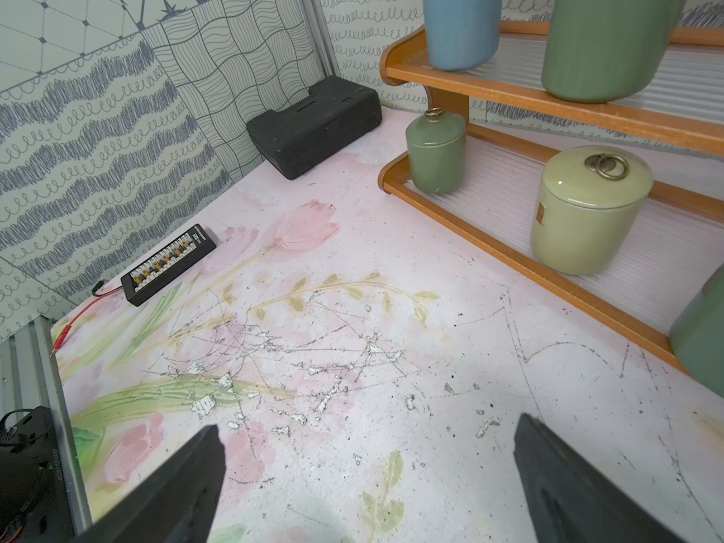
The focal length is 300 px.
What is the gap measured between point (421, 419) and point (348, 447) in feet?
0.227

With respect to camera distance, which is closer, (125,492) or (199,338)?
(125,492)

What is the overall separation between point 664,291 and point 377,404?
0.919 feet

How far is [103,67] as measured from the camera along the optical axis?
46.3cm

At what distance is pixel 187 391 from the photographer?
0.356 meters

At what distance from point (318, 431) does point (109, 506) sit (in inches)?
8.41

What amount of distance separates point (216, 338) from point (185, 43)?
1.571 feet

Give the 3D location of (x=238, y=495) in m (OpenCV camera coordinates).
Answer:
(-0.110, 0.186, 0.276)

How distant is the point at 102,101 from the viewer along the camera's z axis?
18.70 inches

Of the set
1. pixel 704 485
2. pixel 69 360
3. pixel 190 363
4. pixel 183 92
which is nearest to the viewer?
pixel 704 485

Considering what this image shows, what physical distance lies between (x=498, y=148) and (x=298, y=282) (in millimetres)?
346

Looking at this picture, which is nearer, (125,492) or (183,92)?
(125,492)

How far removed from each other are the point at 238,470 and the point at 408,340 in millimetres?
198

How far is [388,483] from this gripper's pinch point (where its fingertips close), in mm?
193

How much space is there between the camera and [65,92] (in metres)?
0.444

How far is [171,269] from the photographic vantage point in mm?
481

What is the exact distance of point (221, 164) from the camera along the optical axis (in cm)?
64.0

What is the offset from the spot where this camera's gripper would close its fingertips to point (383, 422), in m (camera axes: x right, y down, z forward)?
(0.018, 0.079, 0.184)

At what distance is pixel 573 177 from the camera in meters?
0.252

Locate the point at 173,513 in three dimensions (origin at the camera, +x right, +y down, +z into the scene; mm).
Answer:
(-46, 55, 76)

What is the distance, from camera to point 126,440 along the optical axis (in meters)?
0.339

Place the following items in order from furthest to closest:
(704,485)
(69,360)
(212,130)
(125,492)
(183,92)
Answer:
(212,130), (183,92), (69,360), (125,492), (704,485)

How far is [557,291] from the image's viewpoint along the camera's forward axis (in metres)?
0.288

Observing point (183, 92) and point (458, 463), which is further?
point (183, 92)

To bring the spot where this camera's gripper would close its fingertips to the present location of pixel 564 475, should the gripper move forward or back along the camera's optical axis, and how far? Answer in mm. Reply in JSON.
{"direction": "back", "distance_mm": 25}

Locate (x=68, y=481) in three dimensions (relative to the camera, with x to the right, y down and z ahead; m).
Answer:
(-0.305, 0.204, 0.326)

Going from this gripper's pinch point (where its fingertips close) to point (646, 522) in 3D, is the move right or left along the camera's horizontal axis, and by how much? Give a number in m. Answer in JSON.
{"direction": "right", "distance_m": 0.051}
